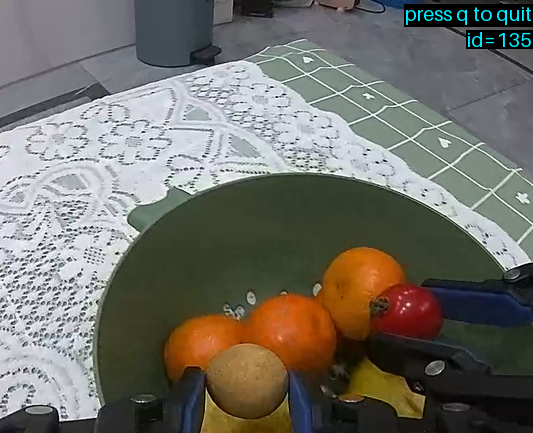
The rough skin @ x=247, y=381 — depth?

5.5 inches.

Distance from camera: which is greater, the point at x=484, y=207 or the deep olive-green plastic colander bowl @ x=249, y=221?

The point at x=484, y=207.

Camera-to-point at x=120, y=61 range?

56.8 inches.

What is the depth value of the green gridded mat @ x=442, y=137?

18.4 inches.

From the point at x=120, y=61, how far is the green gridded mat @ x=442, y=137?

48.8 inches.

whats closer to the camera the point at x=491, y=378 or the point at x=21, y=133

The point at x=491, y=378.

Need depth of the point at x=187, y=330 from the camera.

9.0 inches.

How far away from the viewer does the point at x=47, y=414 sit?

3.4 inches.

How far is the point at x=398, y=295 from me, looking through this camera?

7.6 inches.

